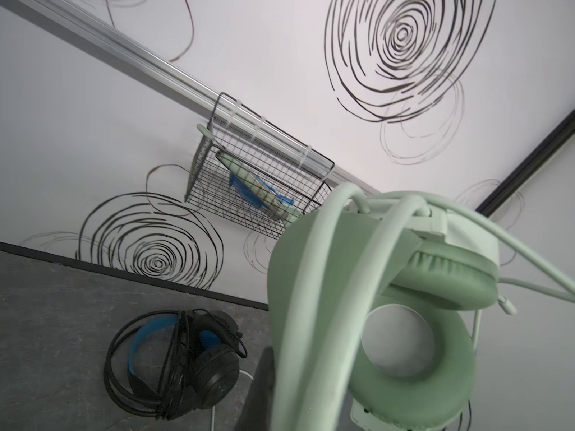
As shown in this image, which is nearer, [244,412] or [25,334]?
[244,412]

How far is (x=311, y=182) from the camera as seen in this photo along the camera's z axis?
541 mm

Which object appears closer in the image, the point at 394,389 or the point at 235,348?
the point at 394,389

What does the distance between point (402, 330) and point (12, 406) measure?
49.1 centimetres

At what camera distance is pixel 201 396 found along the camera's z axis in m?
0.067

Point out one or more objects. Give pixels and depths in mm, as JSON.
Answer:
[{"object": "black headphones", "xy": [207, 369], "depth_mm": 76}]

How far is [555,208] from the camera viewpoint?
62.4 centimetres

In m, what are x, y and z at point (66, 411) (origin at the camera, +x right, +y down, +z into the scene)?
(-0.313, 0.259, 0.326)

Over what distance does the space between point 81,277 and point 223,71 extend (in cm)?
47.2

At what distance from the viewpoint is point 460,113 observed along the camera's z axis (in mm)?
565

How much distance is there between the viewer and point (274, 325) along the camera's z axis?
0.087 meters

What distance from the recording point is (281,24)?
40.5 cm

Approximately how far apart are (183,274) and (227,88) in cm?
43.6

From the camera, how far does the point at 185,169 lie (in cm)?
49.9

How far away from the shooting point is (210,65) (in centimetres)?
41.2

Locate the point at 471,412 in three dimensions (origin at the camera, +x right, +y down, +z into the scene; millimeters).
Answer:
(465, 468, 615)

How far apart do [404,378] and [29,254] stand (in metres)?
0.679

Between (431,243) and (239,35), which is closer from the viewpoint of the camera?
(431,243)
